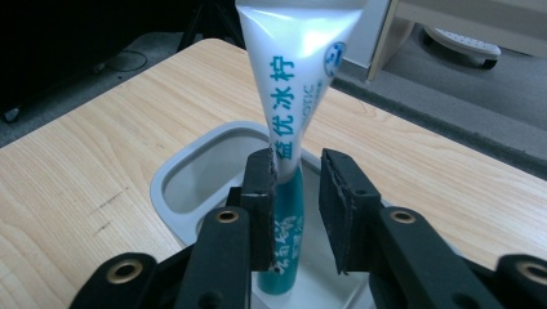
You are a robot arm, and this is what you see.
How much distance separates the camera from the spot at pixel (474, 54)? Roughly 146 centimetres from the viewpoint.
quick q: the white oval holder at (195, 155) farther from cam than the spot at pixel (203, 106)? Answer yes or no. no
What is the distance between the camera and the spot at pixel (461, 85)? 140 centimetres, roughly.
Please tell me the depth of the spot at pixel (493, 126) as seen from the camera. Roughly 122 centimetres.
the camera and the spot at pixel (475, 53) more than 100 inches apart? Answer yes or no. no
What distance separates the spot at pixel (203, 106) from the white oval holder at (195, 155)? Best guess: 21 centimetres.
